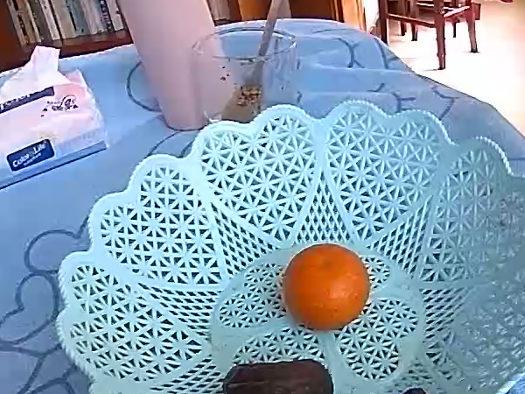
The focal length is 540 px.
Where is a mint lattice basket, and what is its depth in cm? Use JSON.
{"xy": [497, 237], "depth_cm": 21.7}
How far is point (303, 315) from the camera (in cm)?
22.9
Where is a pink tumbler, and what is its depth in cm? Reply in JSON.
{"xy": [156, 26], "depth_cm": 37.2}
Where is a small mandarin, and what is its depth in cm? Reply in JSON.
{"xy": [326, 284], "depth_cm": 22.1}
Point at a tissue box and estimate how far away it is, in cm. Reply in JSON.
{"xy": [25, 137], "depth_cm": 40.4}
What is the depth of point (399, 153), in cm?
27.0
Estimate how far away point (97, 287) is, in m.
0.248
